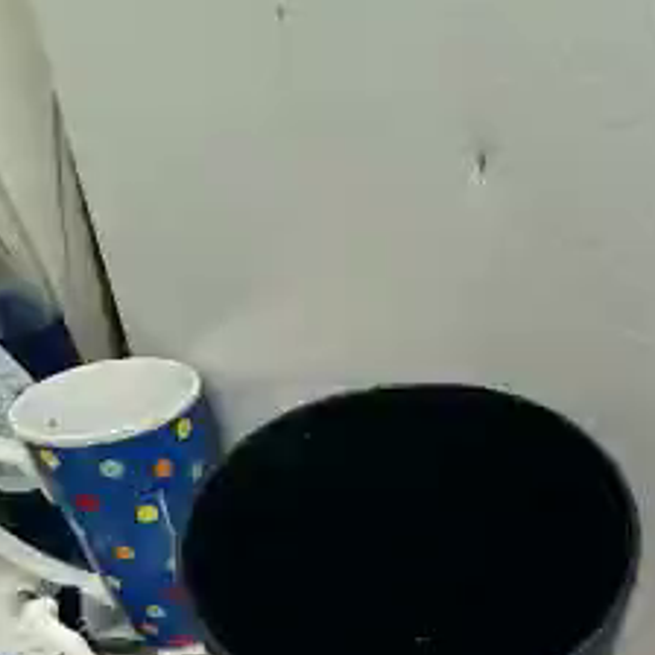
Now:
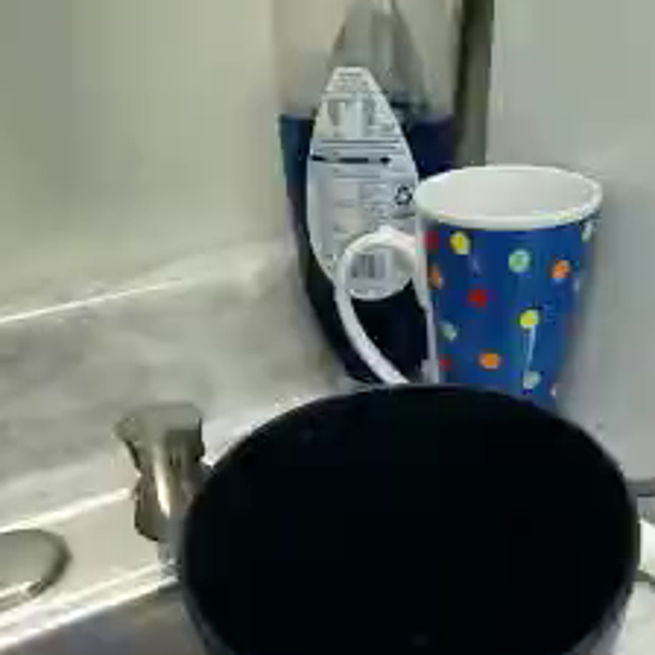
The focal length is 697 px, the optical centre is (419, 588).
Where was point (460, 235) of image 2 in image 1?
[47, 452]
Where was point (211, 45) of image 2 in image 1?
out of view
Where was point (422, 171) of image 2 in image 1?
[35, 374]
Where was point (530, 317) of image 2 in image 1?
[147, 511]
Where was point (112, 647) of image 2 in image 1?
out of view
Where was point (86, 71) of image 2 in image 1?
out of view
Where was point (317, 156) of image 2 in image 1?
out of view
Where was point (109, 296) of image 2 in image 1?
out of view
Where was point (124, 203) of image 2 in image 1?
out of view
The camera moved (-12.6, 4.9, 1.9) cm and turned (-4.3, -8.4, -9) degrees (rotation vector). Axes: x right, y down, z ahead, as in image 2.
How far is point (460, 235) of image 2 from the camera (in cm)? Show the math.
Same point in image 1: (47, 452)
Lens distortion: small
Without the rotation = (47, 452) rotated by (4.3, 8.4, 9) degrees = (191, 360)
Disparity in x = 191 - 460 = -269 px
Pixels from centre = 191 - 419 = -228 px
Depth = (focal length * move right - pixels from centre * move ahead) / disparity = (697 * (-12.6) - (-228) * 1.9) / (-269) = (-8782.2 - (-433.2)) / (-269) = -8349 / (-269) = 31.0 cm
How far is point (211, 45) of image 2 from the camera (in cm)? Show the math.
Same point in image 1: out of view, so can't triangulate
Estimated depth: about 35.4 cm
